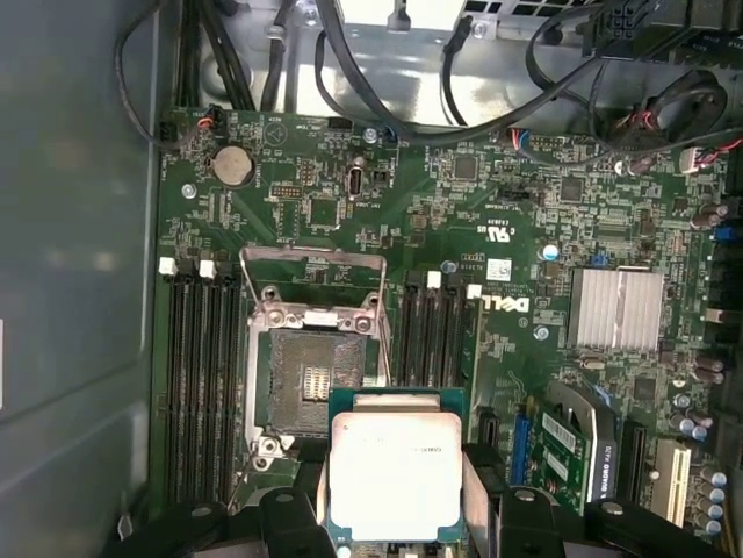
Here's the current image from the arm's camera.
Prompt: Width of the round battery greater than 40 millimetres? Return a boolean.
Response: false

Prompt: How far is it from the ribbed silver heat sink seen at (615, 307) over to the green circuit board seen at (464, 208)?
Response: 95 millimetres

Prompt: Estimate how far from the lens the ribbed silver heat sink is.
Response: 242 millimetres

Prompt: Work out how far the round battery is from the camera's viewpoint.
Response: 240 millimetres

